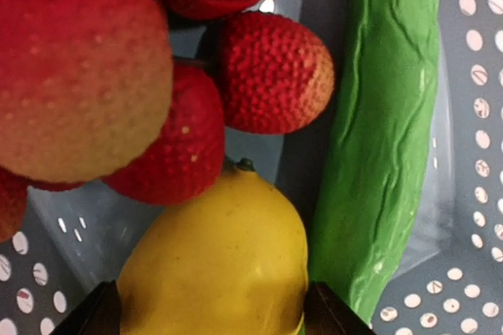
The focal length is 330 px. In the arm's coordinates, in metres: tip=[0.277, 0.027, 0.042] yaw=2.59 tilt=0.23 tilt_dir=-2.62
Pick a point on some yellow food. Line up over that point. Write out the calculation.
Yellow food: pixel (212, 280)
Where the gripper would land: (212, 298)
Offset right in the picture ~ -0.001 m
Offset up in the picture ~ 0.018 m
Picture right, in the arm's axes = (cos(yaw), sin(yaw)) = (cos(2.59), sin(2.59)) = (-0.852, 0.524)
Picture up, in the arm's axes = (-sin(yaw), cos(yaw)) = (-0.524, -0.852)
Move = offset right * picture right + offset up * picture up = -0.001 * (-0.852, 0.524) + 0.018 * (-0.524, -0.852) = (-0.009, -0.016) m
Target = tip + move = (0.277, 0.027) + (-0.009, -0.016) = (0.268, 0.011) m
Distance to move = sqrt((-0.009)**2 + (-0.016)**2) = 0.018 m
Lined up before the move (within 0.02 m)? 0.018 < 0.02, so yes
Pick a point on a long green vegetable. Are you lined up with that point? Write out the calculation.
Long green vegetable: pixel (368, 198)
Where the gripper would land: (212, 298)
Offset right in the picture ~ 0.044 m
Offset up in the picture ~ 0.034 m
Picture right, in the arm's axes = (cos(yaw), sin(yaw)) = (cos(2.59), sin(2.59)) = (-0.852, 0.524)
Picture up, in the arm's axes = (-sin(yaw), cos(yaw)) = (-0.524, -0.852)
Move = offset right * picture right + offset up * picture up = 0.044 * (-0.852, 0.524) + 0.034 * (-0.524, -0.852) = (-0.055, -0.006) m
Target = tip + move = (0.277, 0.027) + (-0.055, -0.006) = (0.222, 0.021) m
Distance to move = sqrt((-0.055)**2 + (-0.006)**2) = 0.055 m
Lined up (within 0.02 m)? 0.055 >= 0.02, so no
